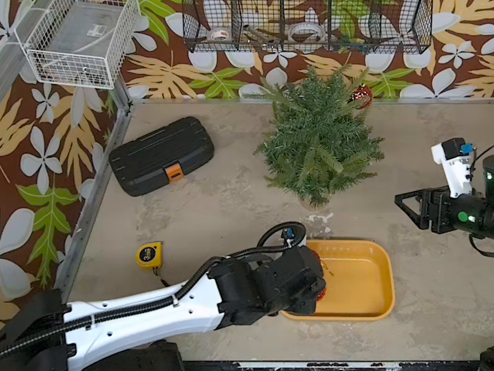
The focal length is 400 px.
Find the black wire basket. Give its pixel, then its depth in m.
(236, 6), 0.981 m
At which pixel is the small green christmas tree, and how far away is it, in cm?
(317, 143), 77.3 cm
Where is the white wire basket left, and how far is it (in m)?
(76, 33), 0.872 m
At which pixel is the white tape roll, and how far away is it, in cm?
(307, 31), 100.2 cm
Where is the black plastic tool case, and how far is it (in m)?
(150, 160), 1.024 m
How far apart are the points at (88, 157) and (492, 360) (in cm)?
102.5
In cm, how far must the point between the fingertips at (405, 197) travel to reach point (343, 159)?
15.3
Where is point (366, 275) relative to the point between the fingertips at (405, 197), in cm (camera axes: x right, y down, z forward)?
-4.2, 19.4, 16.7
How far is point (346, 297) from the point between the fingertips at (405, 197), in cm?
27.4
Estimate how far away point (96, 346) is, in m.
0.432
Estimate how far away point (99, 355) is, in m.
0.439
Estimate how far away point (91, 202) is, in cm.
106.4
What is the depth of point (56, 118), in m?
0.920
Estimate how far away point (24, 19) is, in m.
0.804
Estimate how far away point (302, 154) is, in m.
0.770
